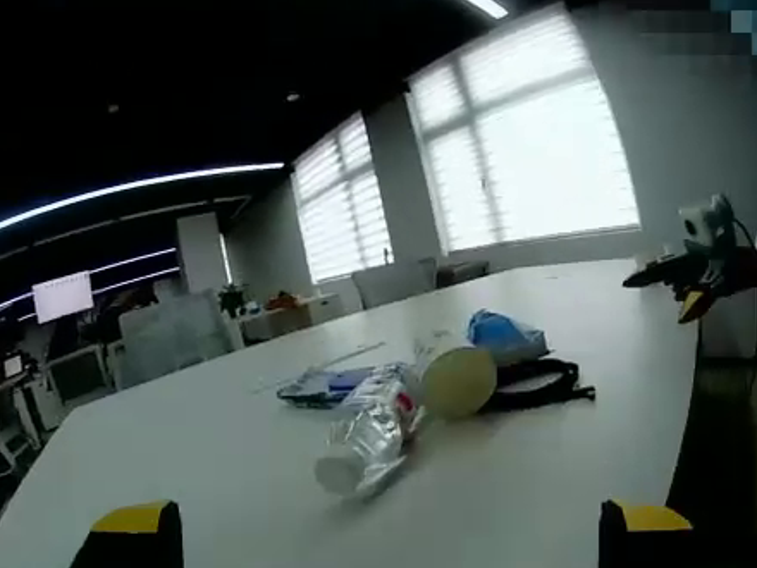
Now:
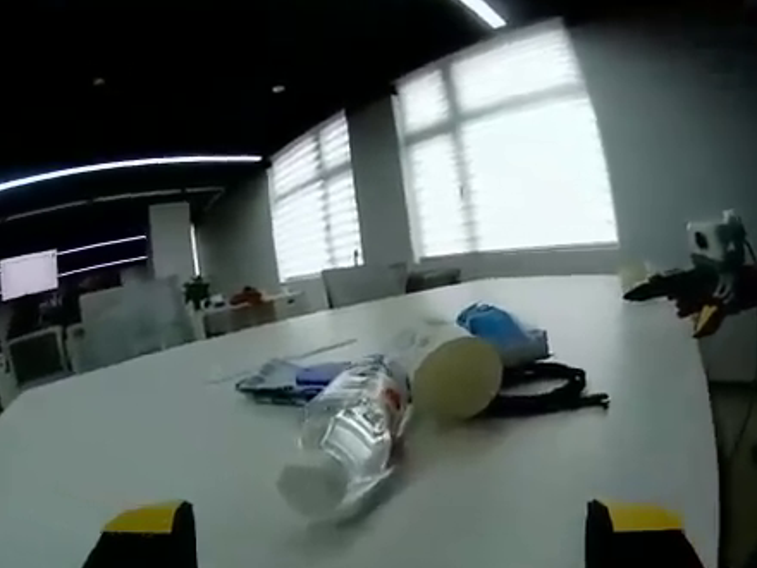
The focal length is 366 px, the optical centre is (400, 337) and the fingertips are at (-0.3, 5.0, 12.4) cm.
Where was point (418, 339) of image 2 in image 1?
[426, 349]
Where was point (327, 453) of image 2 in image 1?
[349, 447]
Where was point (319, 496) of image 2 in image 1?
[343, 481]
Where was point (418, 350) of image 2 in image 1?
[426, 358]
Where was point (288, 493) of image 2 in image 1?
[321, 479]
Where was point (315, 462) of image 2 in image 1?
[340, 454]
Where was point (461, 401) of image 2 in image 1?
[462, 402]
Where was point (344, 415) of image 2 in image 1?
[363, 417]
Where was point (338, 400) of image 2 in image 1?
[359, 404]
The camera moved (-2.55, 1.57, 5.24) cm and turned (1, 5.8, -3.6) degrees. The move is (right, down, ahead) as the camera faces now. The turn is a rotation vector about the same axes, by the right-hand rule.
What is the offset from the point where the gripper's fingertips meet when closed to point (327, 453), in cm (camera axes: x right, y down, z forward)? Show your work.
In image 1: (349, 447)
Lens distortion: small
Corrected for the turn = (349, 447) rotated by (-1, -5.8, 3.6) degrees = (303, 452)
Parallax in x = 303 - 327 = -24 px
Pixels from centre = 303 - 400 = -97 px
Depth = (focal length * move right - pixels from centre * move ahead) / parallax = (366 * (-2.55) - (-97) * 5.24) / (-24) = (-933.3 - (-508.28)) / (-24) = -425.02 / (-24) = 17.7 cm
Right of the camera ≈ -3.7 cm
Down from the camera ≈ 5.9 cm
From the fingertips = (right, down, depth) - fingertips = (-3.7, 5.9, 17.7) - (-0.3, 5.0, 12.4) = (-3.4, 0.9, 5.3) cm
Between the fingers? no
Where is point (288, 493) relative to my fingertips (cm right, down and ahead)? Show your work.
In image 1: (321, 479)
Lens distortion: too large to triangulate
Depth by eye ≈ 16.0 cm
Right of the camera ≈ -5.4 cm
Down from the camera ≈ 7.5 cm
From the fingertips = (right, down, depth) - fingertips = (-5.4, 7.5, 16.0) - (-0.3, 5.0, 12.4) = (-5.1, 2.5, 3.6) cm
Between the fingers? no
